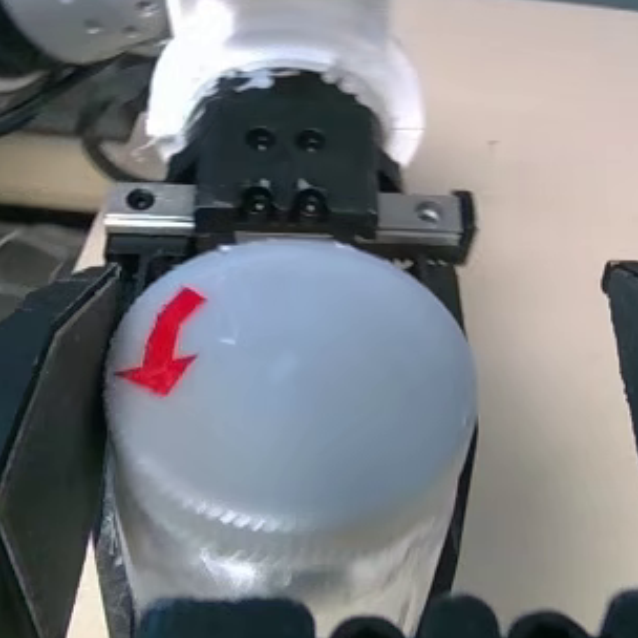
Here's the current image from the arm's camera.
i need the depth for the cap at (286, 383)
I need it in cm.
11.1 cm or so.
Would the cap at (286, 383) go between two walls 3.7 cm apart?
No.
